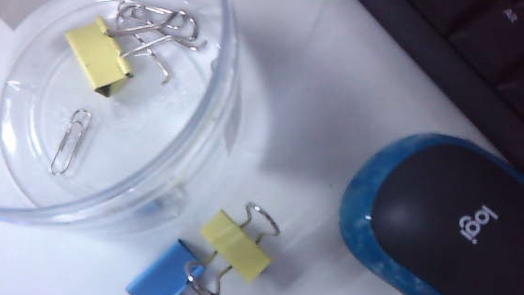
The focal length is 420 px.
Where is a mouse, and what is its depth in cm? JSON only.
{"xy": [432, 208], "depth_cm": 12.5}
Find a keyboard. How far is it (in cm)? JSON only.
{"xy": [459, 24], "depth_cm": 14.8}
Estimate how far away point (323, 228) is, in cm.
16.0
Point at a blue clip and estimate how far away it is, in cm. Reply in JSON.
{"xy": [163, 282], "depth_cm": 15.2}
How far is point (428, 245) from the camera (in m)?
0.124
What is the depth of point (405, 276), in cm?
12.8
